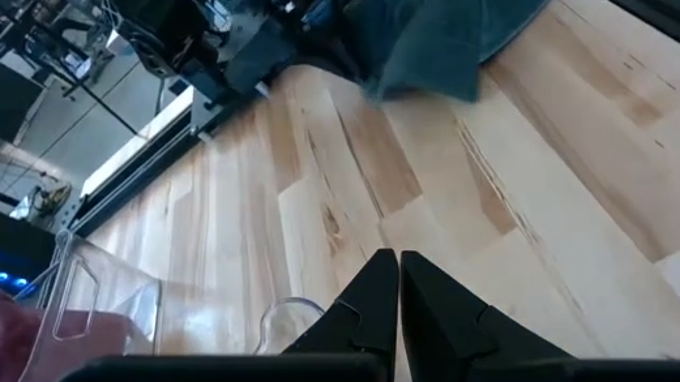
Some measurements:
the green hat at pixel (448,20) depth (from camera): 37 centimetres
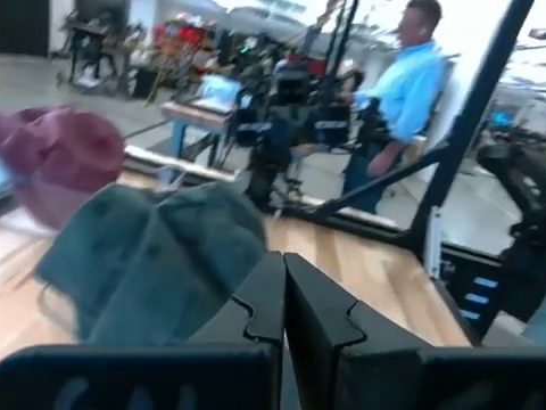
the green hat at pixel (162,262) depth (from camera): 24 centimetres
